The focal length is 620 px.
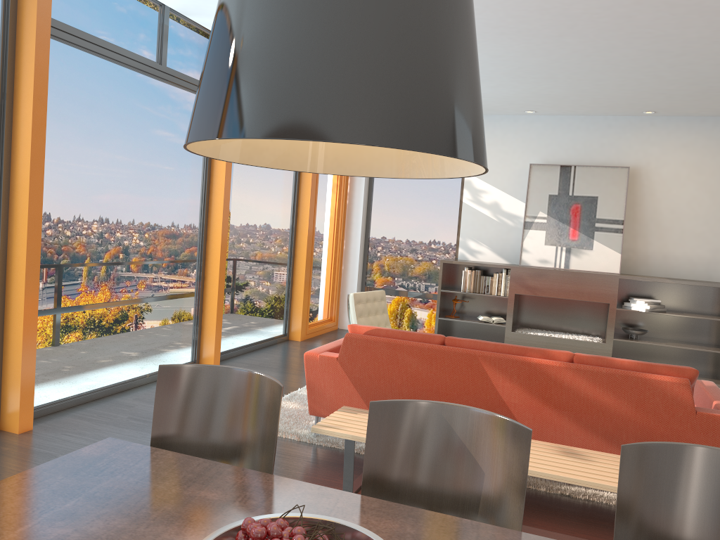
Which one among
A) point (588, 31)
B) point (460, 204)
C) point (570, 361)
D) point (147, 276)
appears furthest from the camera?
point (460, 204)

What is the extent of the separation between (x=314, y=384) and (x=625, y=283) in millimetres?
5130

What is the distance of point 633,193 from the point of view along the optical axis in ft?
25.8

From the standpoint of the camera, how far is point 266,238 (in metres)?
7.27

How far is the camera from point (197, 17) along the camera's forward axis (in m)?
5.22

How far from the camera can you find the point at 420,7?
965 mm

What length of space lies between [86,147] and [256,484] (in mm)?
3585

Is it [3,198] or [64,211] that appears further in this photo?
[64,211]

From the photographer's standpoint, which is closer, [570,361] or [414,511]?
[414,511]

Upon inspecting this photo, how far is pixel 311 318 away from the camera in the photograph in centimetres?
846

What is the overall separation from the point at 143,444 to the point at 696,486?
332cm

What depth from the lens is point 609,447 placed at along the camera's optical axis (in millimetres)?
3573

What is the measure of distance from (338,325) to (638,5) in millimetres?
6050

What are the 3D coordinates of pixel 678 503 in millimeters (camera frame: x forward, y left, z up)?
(1666, -850, -639)

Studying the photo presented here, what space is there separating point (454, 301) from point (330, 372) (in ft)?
14.0

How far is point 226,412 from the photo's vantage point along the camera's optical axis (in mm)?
2155

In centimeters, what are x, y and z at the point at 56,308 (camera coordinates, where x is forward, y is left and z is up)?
(447, 217, -31)

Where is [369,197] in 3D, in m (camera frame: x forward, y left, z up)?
(9.13, -0.14, 0.98)

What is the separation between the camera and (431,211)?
884cm

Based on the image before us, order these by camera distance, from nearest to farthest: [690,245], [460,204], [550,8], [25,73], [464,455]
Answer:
[464,455] → [25,73] → [550,8] → [690,245] → [460,204]

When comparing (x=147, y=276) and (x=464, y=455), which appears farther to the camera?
(x=147, y=276)

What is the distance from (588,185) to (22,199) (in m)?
6.41

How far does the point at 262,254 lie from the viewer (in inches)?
284
